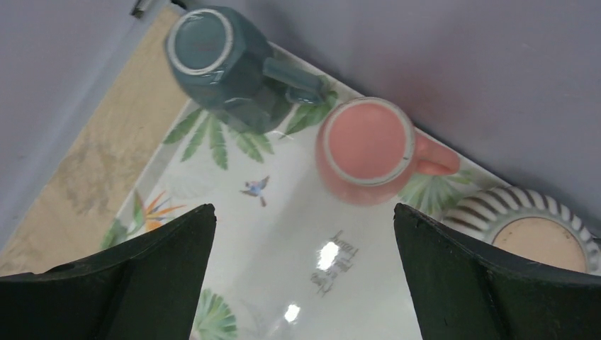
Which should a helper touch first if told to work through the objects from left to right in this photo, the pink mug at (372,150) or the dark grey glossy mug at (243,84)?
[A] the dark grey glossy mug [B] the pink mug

A

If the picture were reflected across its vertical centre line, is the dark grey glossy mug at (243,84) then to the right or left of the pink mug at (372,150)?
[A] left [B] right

B

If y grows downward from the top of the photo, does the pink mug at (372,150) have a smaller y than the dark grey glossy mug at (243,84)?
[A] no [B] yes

A

